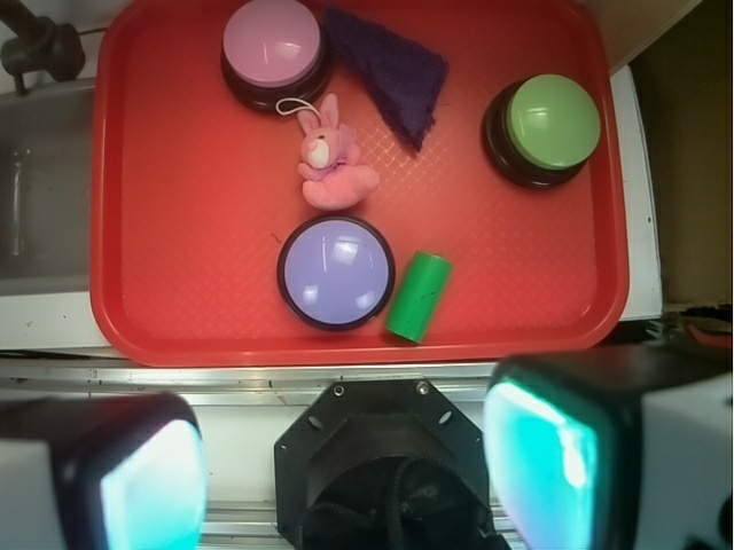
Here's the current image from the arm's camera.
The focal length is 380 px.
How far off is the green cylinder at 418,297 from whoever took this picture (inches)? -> 10.3 inches
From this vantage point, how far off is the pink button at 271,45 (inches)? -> 10.2 inches
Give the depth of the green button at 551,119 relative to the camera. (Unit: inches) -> 10.2 inches
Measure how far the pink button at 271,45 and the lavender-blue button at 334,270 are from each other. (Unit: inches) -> 6.5 inches
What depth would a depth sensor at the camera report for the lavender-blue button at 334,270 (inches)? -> 9.8 inches
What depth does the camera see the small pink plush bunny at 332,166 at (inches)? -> 10.0 inches
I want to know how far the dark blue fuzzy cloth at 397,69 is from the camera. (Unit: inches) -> 10.8 inches
